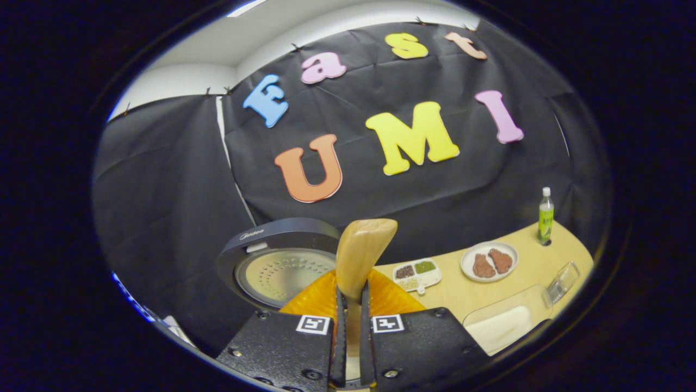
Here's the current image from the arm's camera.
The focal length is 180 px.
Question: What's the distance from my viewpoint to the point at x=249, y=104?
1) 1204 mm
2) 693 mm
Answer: 2

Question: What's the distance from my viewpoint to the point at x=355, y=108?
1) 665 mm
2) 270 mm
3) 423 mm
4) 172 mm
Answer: 1

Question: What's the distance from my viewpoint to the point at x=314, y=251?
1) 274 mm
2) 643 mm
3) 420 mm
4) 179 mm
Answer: 4

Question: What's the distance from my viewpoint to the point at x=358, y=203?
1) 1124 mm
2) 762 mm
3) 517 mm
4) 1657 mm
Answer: 2

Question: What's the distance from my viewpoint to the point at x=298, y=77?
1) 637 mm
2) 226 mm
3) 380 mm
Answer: 1

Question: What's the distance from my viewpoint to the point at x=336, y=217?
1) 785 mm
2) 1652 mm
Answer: 1

